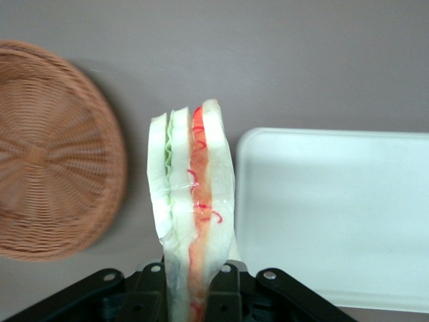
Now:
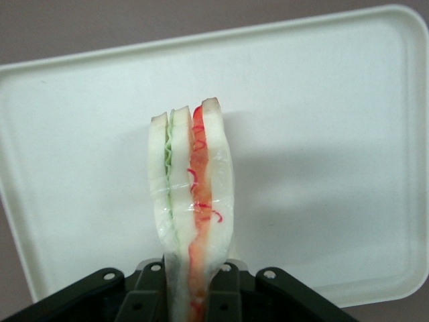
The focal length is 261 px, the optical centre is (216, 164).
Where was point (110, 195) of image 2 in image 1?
[296, 211]
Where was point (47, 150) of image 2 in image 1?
[267, 176]
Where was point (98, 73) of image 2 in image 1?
[313, 138]
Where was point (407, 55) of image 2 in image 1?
out of view
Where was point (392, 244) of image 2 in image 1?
out of view
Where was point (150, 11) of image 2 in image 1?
[355, 108]
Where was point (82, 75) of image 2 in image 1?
[303, 137]
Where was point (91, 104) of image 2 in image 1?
[303, 155]
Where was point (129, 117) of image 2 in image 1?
[323, 167]
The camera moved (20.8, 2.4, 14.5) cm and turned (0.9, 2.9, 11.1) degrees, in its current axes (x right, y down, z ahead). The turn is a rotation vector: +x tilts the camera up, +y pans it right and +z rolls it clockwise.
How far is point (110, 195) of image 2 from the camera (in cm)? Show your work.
Match in image 1: (296, 211)
Lens distortion: small
With the camera's turn undone = (296, 211) rotated by (-0.9, -2.9, -11.1) degrees = (290, 200)
Parallax in x = 290 - 110 = 180 px
Pixels from centre = 290 - 216 = 74 px
Depth = (focal length · move right - pixels from centre · move ahead) / parallax = (261 · 20.8 - 74 · 14.5) / 180 = (5428.8 - 1073) / 180 = 4355.8 / 180 = 24.2 cm
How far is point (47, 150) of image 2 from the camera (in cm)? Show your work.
Match in image 1: (267, 176)
Lens distortion: small
With the camera's turn undone = (267, 176) rotated by (-0.9, -2.9, -11.1) degrees = (255, 171)
Parallax in x = 255 - 47 = 208 px
Pixels from centre = 255 - 216 = 39 px
Depth = (focal length · move right - pixels from centre · move ahead) / parallax = (261 · 20.8 - 39 · 14.5) / 208 = (5428.8 - 565.5) / 208 = 4863.3 / 208 = 23.4 cm
